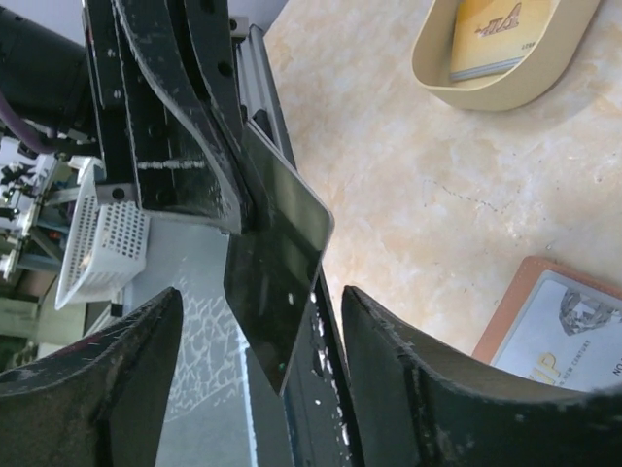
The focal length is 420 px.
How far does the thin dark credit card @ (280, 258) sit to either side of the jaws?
Should be 0.6 centimeters right.
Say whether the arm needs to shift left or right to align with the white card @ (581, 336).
I'd say right.
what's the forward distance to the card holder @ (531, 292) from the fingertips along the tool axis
Still 5.0 centimeters.
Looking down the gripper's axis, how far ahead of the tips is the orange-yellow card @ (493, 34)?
Roughly 22.0 centimeters ahead of the tips.
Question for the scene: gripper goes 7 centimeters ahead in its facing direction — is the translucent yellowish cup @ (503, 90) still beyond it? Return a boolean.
True
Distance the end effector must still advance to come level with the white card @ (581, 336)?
1.8 centimeters ahead.
